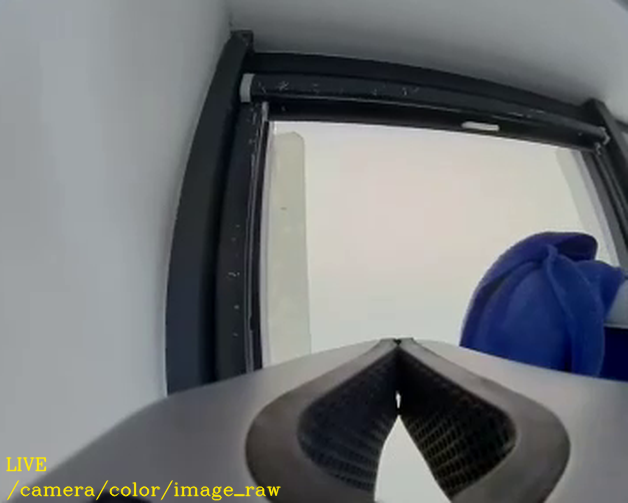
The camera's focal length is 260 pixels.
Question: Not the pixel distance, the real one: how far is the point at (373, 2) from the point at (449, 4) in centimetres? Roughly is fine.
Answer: Straight line: 13 centimeters.

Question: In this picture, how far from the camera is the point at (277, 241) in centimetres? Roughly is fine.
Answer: 42 centimeters or so.

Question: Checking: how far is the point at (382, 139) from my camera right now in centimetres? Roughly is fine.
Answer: 47 centimeters or so.

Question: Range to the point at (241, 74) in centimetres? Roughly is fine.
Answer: About 37 centimeters.

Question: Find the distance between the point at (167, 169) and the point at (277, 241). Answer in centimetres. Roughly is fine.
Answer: Just about 19 centimeters.

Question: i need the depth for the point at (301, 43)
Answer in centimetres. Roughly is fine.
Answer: Estimated at 41 centimeters.

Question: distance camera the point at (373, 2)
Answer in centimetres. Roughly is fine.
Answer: Looks like 31 centimeters.

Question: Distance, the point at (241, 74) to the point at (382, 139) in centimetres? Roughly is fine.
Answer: Approximately 27 centimeters.

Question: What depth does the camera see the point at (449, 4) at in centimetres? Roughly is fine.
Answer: About 28 centimeters from the camera.

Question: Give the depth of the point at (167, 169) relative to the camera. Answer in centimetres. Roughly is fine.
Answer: Its depth is about 28 centimeters.

